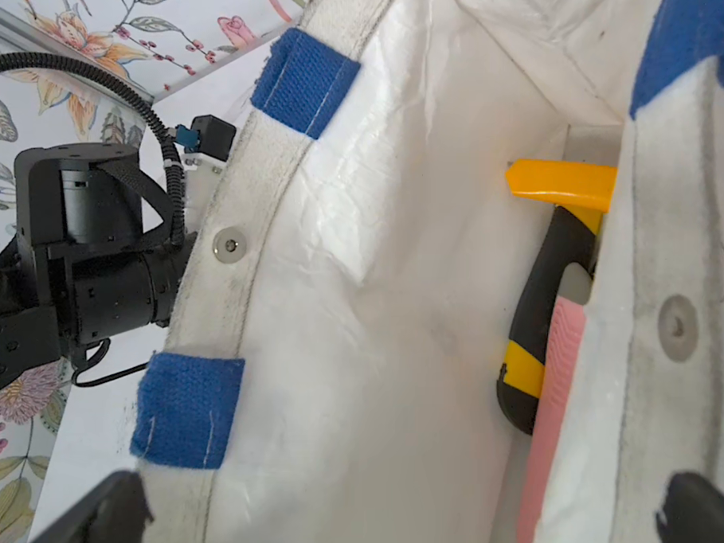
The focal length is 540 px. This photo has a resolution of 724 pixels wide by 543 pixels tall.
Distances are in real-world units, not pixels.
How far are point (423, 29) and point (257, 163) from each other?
9.6cm

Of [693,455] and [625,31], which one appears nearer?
[693,455]

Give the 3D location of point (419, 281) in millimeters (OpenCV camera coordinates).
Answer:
(34, 3, 309)

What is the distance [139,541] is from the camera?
0.107m

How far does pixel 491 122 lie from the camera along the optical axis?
307 millimetres

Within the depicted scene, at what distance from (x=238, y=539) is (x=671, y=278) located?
181 mm

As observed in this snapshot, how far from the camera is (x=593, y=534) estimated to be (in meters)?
0.138

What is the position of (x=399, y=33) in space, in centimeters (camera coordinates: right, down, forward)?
(1.7, -10.1, 23.1)

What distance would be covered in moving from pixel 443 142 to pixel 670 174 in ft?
0.551

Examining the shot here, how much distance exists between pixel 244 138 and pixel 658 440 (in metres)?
0.189

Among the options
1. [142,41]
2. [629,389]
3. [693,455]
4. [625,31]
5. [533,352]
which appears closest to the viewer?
[693,455]

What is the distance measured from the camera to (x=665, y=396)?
0.120 metres

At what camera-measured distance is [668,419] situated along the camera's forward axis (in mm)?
118

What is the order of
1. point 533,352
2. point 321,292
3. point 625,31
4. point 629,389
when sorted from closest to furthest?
point 629,389 → point 625,31 → point 321,292 → point 533,352

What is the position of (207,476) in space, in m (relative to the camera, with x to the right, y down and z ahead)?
(-0.059, 0.072, 0.222)

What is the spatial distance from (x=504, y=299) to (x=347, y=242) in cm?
12.8

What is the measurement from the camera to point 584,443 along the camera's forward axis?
14.9 cm

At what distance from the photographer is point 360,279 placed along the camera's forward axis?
277mm

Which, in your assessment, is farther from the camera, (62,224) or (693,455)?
(62,224)

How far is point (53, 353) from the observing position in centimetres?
36.0

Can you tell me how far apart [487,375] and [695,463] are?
22.9 cm

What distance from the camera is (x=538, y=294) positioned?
0.334 meters
